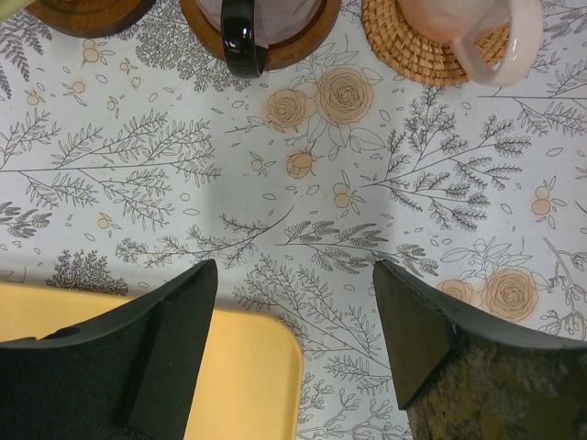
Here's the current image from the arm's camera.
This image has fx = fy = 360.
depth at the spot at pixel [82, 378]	5.8 cm
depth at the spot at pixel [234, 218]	25.2 cm
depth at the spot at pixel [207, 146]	24.9 cm
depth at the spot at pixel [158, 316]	8.9 cm
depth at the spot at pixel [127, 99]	24.9 cm
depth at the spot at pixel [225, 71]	24.7 cm
